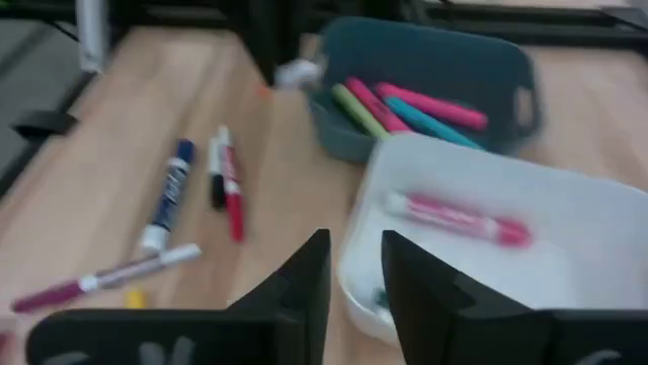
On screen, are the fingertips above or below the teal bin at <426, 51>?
below
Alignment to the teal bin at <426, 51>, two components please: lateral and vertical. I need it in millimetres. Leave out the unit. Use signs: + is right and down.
(96, -65)
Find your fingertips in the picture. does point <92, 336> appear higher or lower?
lower
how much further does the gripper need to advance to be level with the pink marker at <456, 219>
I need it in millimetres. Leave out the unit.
150
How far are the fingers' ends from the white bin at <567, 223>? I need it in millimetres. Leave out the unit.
240
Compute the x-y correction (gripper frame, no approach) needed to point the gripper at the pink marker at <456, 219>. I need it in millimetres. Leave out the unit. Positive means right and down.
(98, 68)
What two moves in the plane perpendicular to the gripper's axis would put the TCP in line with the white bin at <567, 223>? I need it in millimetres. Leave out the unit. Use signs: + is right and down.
(184, 66)
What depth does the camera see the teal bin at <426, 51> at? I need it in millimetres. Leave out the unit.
349
